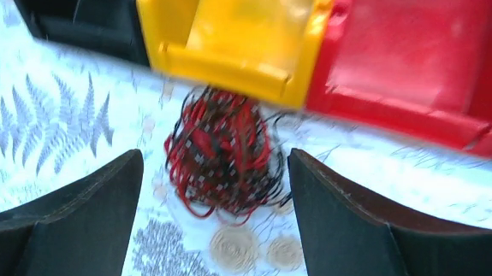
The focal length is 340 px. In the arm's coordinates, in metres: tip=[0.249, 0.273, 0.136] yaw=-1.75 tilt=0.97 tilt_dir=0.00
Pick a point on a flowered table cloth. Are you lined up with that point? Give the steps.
Flowered table cloth: pixel (40, 113)
Where the gripper would land if it went straight down: (247, 152)
Offset right in the image ≈ -0.211 m
Offset up in the image ≈ 0.034 m
Image right, in the arm's axes = (cos(yaw), sin(yaw)) = (cos(-1.75), sin(-1.75)) = (-0.178, -0.984)
Image up, in the arm's axes = (-sin(yaw), cos(yaw)) = (0.984, -0.178)
Move = offset right × image right + offset up × image up = -0.211 × (-0.178, -0.984) + 0.034 × (0.984, -0.178) = (0.071, 0.202) m
Goal = tip + move = (0.249, 0.273) + (0.071, 0.202) = (0.320, 0.475) m
Distance to move = √(0.071² + 0.202²) = 0.214 m
Lined up (within 0.02 m)? 0.214 ≥ 0.02, so no
